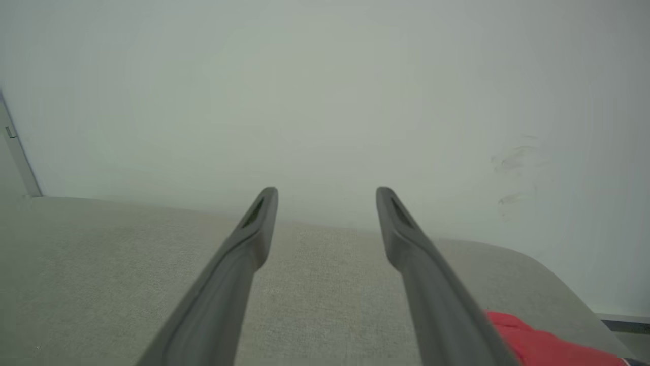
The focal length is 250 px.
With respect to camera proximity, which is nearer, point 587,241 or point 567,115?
point 567,115

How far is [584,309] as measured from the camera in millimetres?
305

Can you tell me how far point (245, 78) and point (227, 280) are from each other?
0.569 m

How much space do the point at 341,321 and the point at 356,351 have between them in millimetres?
34

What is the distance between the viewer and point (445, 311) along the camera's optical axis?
0.059 metres

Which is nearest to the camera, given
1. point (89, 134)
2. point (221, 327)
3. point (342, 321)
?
point (221, 327)

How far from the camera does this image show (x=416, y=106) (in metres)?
0.519

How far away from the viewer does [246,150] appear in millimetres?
610

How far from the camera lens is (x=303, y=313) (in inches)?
10.53

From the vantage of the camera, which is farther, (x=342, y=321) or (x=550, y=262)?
(x=550, y=262)

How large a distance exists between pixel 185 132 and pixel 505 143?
741 mm

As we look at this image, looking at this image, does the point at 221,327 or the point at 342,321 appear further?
the point at 342,321

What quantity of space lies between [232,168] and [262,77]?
0.235 metres

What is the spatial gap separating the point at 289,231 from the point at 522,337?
326 mm

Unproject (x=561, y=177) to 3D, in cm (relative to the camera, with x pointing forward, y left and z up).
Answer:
(51.5, -51.5, 0.4)

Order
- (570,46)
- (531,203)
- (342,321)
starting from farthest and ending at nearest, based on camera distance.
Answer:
(531,203) > (570,46) > (342,321)

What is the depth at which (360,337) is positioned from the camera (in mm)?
246

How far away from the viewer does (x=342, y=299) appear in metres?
0.289

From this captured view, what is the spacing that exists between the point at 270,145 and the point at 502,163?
20.57 inches

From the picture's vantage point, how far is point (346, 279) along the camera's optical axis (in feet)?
1.048

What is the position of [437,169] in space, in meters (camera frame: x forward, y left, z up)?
(0.554, -0.256, 0.023)

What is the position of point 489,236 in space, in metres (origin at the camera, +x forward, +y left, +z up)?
(0.582, -0.398, -0.136)

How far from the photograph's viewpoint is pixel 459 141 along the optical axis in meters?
0.529
